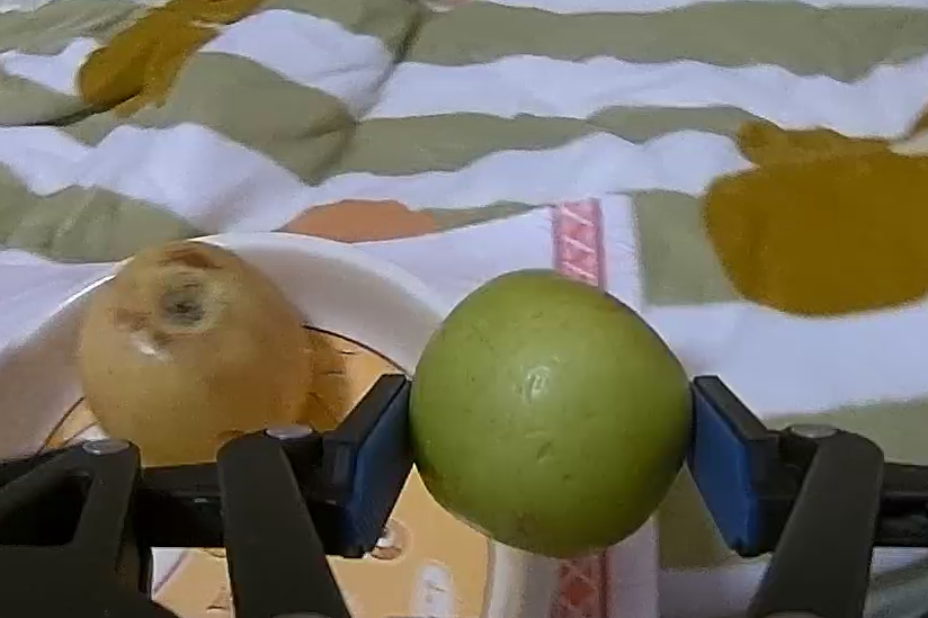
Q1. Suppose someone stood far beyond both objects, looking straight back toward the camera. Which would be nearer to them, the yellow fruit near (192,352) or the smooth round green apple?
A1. The yellow fruit.

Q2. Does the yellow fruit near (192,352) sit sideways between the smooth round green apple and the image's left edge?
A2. Yes.

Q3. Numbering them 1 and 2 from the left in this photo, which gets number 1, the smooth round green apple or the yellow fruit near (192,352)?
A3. The yellow fruit.

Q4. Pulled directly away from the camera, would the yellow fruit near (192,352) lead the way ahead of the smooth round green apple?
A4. Yes.

